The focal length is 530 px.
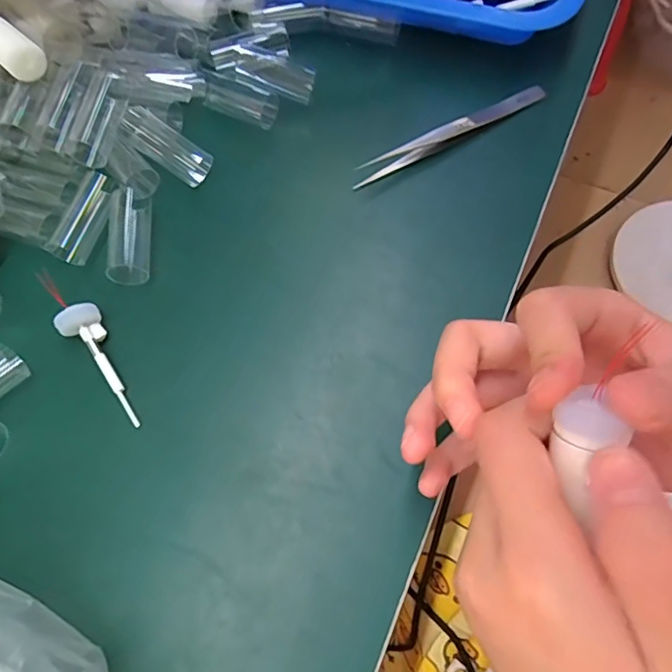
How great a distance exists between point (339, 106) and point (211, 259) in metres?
0.126

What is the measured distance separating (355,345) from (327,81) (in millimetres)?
175

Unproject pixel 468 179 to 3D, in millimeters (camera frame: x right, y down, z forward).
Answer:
(74, -87, 295)

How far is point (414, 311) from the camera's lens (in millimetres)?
276

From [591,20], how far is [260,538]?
1.164 feet

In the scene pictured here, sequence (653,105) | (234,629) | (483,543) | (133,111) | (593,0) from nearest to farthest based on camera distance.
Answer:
(483,543) < (234,629) < (133,111) < (593,0) < (653,105)

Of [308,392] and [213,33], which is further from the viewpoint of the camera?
[213,33]

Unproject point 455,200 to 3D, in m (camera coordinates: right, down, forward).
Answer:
(0.066, -0.075, 0.294)

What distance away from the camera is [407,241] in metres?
0.289

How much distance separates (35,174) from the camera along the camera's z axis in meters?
0.298

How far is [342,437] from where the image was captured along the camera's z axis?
0.250 metres

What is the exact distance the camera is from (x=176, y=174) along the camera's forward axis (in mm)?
298

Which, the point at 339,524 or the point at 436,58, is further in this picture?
the point at 436,58

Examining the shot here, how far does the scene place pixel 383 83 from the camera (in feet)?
1.085

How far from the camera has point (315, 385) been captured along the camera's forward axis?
10.30 inches

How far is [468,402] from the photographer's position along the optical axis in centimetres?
16.7

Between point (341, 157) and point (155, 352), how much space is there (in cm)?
15.4

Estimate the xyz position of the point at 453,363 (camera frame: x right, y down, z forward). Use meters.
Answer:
(0.040, 0.009, 0.179)

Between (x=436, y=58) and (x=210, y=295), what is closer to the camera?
(x=210, y=295)

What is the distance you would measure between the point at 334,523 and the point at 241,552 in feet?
0.142

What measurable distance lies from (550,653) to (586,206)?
1.215m

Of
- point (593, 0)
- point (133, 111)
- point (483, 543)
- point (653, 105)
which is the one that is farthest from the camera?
point (653, 105)

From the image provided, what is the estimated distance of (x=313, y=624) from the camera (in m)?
0.222
